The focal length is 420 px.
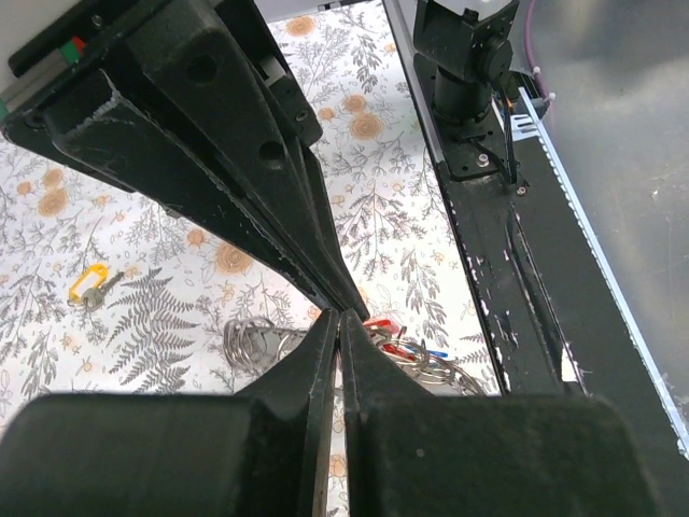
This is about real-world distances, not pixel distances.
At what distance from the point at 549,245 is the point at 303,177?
1.108 ft

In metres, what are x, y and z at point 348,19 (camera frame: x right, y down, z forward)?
(0.002, -0.350, 0.596)

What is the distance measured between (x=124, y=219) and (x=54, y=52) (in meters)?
0.444

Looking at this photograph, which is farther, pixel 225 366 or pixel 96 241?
pixel 96 241

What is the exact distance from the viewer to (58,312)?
1.504 ft

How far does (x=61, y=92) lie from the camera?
99mm

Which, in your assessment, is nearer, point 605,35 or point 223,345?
point 223,345

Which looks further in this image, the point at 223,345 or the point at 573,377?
the point at 223,345

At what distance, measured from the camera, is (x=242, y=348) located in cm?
41.7

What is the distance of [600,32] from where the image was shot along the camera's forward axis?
52.5 cm

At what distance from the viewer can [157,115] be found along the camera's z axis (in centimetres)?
11.2

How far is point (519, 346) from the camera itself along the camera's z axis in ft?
1.263

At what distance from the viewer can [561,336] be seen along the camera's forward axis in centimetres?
38.1

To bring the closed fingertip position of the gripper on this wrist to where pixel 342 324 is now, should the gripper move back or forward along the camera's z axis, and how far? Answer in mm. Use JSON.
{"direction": "back", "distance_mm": 18}

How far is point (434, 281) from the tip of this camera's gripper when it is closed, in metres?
0.287

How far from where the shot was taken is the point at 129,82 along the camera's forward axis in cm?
10.6

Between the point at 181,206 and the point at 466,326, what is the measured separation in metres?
0.327

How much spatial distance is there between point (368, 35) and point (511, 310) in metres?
0.424

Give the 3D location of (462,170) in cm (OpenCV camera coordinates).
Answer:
(12.6, -10.2, 45.8)

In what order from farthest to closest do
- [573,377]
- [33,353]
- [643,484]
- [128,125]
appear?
[33,353] → [573,377] → [128,125] → [643,484]

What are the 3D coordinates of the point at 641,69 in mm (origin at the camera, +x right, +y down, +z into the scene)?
(351, -232, 494)

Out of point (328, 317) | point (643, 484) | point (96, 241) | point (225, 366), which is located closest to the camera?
point (643, 484)

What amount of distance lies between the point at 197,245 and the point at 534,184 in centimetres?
37.6

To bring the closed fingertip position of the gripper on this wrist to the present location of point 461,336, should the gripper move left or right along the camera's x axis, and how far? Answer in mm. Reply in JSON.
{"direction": "right", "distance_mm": 112}

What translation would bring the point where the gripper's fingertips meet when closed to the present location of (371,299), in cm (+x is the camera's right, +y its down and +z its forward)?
(2.9, 1.7, 27.2)

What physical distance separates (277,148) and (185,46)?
39 mm

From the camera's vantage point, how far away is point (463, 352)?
38.9 cm
